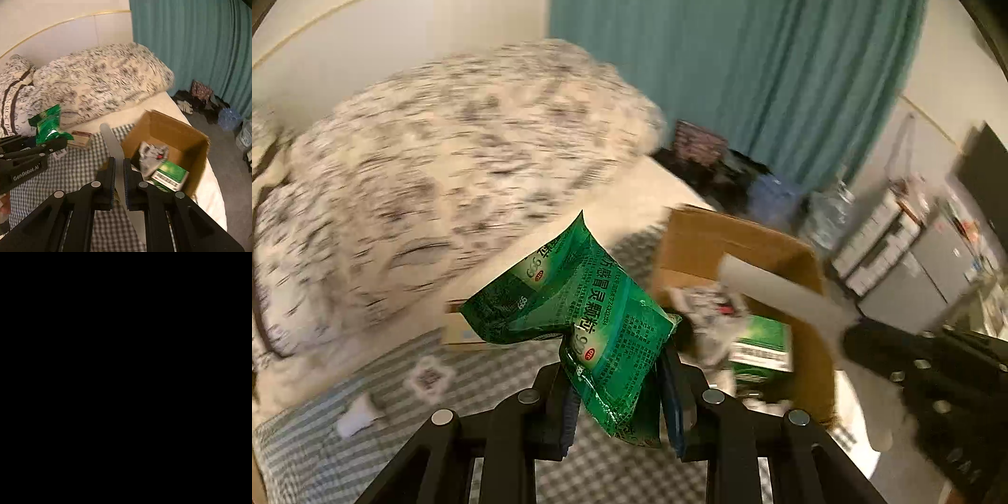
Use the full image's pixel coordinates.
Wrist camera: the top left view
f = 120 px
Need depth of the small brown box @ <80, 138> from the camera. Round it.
48 centimetres
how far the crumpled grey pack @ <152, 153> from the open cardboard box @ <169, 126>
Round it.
11 centimetres
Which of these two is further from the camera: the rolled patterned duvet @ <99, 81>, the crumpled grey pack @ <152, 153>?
the rolled patterned duvet
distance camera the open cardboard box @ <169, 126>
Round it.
39 centimetres
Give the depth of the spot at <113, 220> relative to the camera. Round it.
30 centimetres
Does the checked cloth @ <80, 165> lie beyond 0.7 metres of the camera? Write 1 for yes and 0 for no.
0
